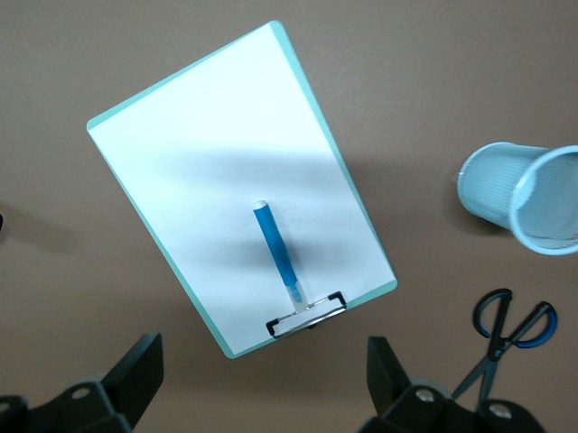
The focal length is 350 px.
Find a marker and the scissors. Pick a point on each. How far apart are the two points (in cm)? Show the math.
Marker: at (277, 248), depth ≈ 37.4 cm
Scissors: at (500, 343), depth ≈ 41.3 cm
Gap in the image plane ≈ 28.9 cm
Depth gap = 41.3 - 37.4 = 3.9 cm
Total distance = sqrt(gap in the image plane^2 + depth gap^2) = sqrt(28.9^2 + 3.9^2) = 29.2 cm
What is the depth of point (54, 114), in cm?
35.2
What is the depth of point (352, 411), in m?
0.444
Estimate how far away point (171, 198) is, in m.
0.373
